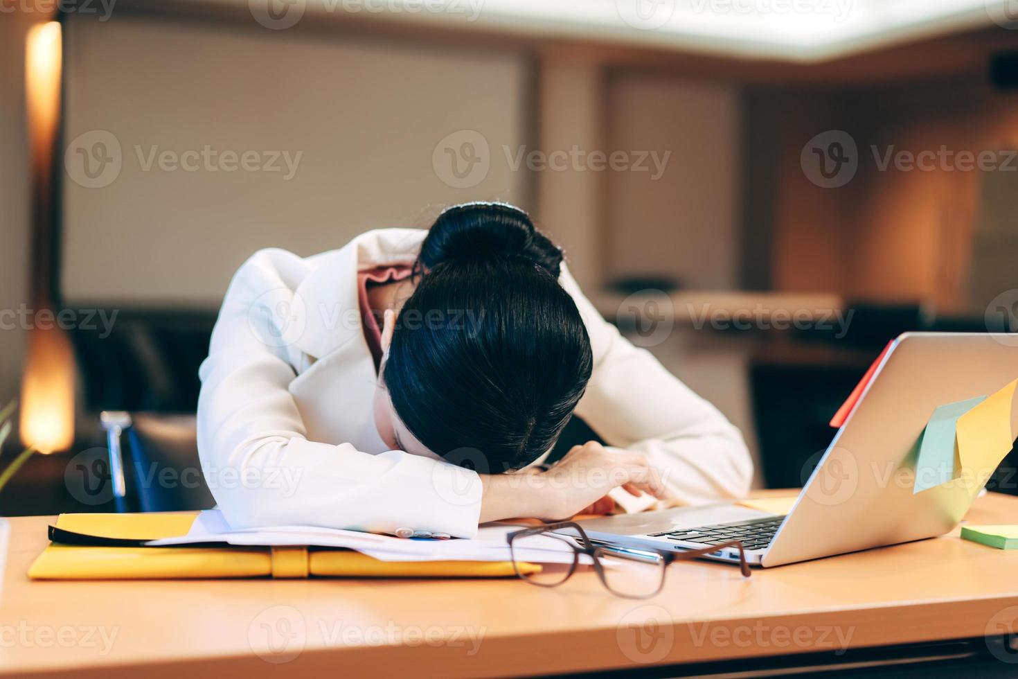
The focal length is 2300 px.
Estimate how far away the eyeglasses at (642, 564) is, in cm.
189.3
